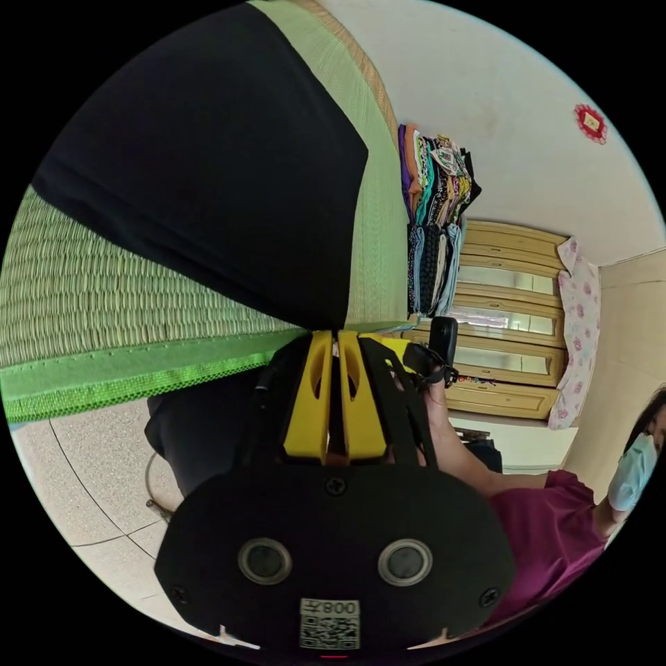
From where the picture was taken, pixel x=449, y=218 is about 0.88 meters away.
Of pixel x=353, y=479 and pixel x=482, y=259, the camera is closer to pixel x=353, y=479.
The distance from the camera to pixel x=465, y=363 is 1.87 meters.
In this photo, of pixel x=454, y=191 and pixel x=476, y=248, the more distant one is pixel x=476, y=248.
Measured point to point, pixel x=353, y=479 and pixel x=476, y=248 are 2.33 meters apart.
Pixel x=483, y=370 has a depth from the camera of 1.73 meters.
